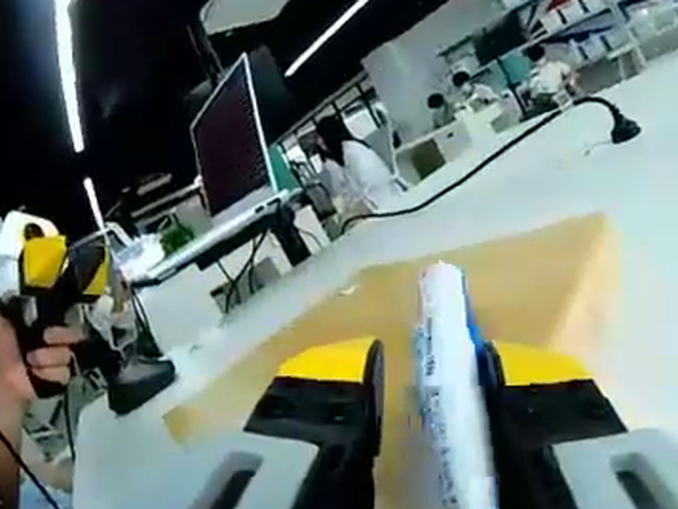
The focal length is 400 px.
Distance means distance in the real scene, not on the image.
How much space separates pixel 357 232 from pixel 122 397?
1.653 feet

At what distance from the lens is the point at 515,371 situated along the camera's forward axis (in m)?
0.090

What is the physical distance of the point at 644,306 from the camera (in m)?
0.143

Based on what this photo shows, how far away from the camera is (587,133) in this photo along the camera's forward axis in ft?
1.594

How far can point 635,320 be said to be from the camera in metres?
0.141

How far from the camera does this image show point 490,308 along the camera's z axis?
174mm

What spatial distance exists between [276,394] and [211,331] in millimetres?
535

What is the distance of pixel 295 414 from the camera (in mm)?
82

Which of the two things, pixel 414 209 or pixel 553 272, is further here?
pixel 414 209

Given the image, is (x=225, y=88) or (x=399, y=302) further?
(x=225, y=88)

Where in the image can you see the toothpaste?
(447, 470)

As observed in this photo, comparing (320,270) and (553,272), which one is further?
(320,270)

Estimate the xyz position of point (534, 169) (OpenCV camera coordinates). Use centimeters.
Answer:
(25.5, -10.7, 47.2)

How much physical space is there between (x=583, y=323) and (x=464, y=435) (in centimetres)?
8.7

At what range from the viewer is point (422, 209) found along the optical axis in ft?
2.063

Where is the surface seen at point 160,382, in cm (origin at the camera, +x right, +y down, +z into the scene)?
(-21.3, 15.7, 42.3)

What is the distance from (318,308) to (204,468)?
26.3 centimetres

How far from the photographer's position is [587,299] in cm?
14.3

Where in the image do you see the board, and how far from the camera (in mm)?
(504, 289), 182 mm
